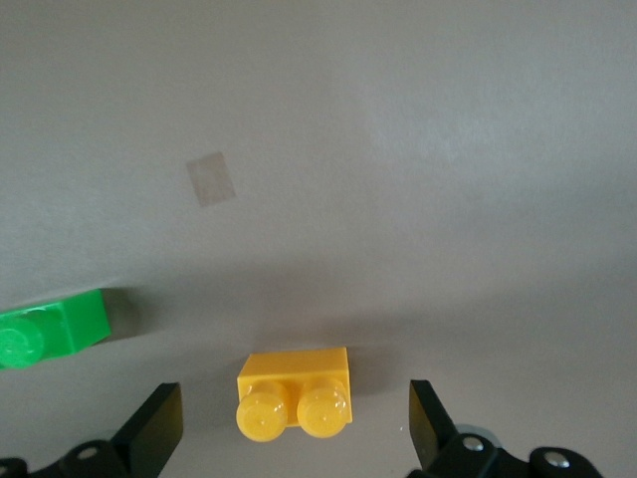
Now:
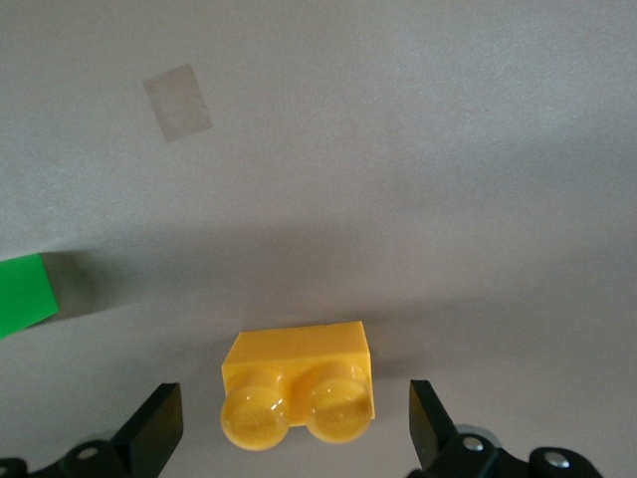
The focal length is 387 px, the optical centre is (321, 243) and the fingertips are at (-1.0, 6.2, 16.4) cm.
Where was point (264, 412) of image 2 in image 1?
[268, 413]
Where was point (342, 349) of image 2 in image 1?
[328, 367]
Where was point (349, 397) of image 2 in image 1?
[332, 403]
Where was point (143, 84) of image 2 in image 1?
[186, 165]
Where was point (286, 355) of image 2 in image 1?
[285, 371]
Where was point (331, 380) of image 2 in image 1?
[319, 391]
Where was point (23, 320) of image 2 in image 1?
[83, 341]
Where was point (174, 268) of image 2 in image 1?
[202, 302]
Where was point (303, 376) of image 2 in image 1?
[298, 387]
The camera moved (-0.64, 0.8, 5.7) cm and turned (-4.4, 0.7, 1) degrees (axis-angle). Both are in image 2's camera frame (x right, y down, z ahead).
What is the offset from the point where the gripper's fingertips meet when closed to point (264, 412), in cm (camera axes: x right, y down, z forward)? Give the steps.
Match in image 1: (268, 413)
Lens distortion: small
Without the rotation = (268, 413) rotated by (4.4, -0.7, -1) degrees = (267, 380)
Shift in y = 380 - 412 = -32 px
Pixels from centre = 380 - 243 = 137 px
Depth = (focal length * move down - pixels from centre * move ahead) / shift = (387 * 0.8 - 137 * 5.7) / (-32) = (309.6 - 780.9) / (-32) = -471.3 / (-32) = 14.7 cm
Right of the camera = (x - centre x) * depth / focal length = (264 - 321) * 14.7 / 387 = -2.2 cm
Down from the camera = (y - centre y) * depth / focal length = (412 - 243) * 14.7 / 387 = 6.4 cm
Offset = (right, down, depth) - fingertips = (-2.2, 6.4, 14.7) - (-1.0, 6.2, 16.4) = (-1.2, 0.2, -1.7) cm
If I closed now, would that point be between the fingertips? yes
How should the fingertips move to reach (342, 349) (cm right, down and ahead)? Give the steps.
Match in image 1: (328, 367)
Lens distortion: small
Without the rotation = (328, 367) rotated by (4.4, -0.7, -1) degrees = (325, 335)
Shift in x = 325 - 342 = -17 px
Pixels from centre = 325 - 321 = 4 px
Depth = (focal length * move right - pixels from centre * move ahead) / shift = (387 * (-0.64) - 4 * 5.7) / (-17) = (-247.68 - 22.8) / (-17) = -270.48 / (-17) = 15.9 cm
Right of the camera = (x - centre x) * depth / focal length = (342 - 321) * 15.9 / 387 = 0.9 cm
Down from the camera = (y - centre y) * depth / focal length = (349 - 243) * 15.9 / 387 = 4.4 cm
Offset = (right, down, depth) - fingertips = (0.9, 4.4, 15.9) - (-1.0, 6.2, 16.4) = (1.9, -1.8, -0.5) cm
If I closed now, would that point be between the fingertips? no
